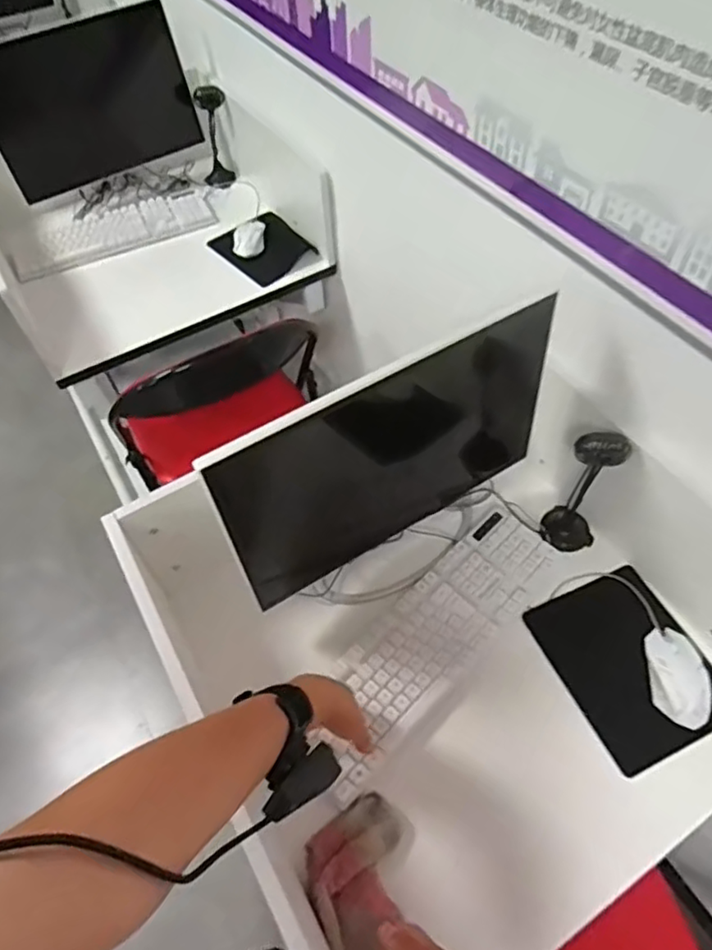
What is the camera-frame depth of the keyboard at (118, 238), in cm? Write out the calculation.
Edge pixels: (6, 258), (208, 200)
Actual size across the line of sight ≈ 42.3 cm
Apparent size = √((208 − 6)² + (258 − 200)²) = 210 px
Focal length ≈ 630 px
Depth = focal length × actual size ÷ apparent size = 630 × 42.3 ÷ 210 = 126.9 cm
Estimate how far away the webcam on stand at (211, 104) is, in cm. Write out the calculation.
Edge pixels: (207, 85), (221, 188)
Actual size across the line of sight ≈ 21.4 cm
Apparent size = √((221 − 207)² + (188 − 85)²) = 104 px
Depth = focal length × actual size ÷ apparent size = 630 × 21.4 ÷ 104 = 129.6 cm
